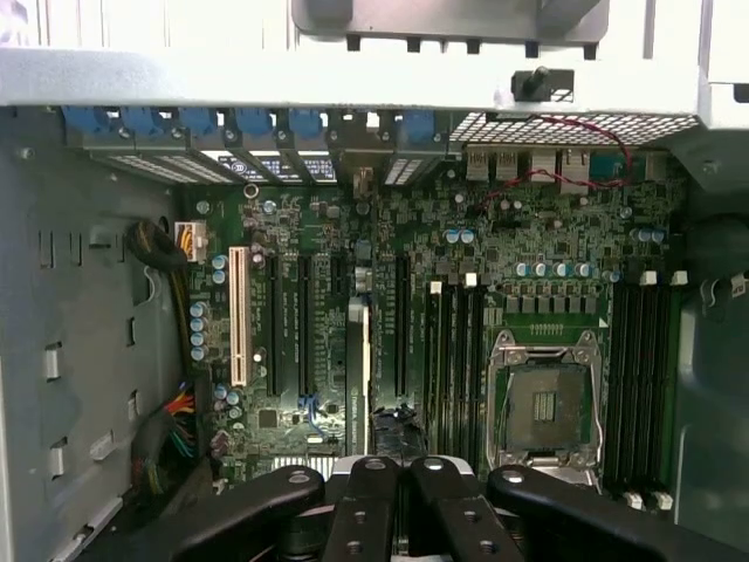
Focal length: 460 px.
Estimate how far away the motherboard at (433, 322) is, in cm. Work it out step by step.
Real size ≈ 31.3 cm
Edges: (191, 324), (673, 322)
Size in pixels = sqrt((673 - 191)^2 + (324 - 322)^2) = 482 px
Depth = focal length * real size / size in pixels = 460 * 31.3 / 482 = 29.9 cm
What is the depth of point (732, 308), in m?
0.268
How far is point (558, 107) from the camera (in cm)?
14.4
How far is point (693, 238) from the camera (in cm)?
29.3
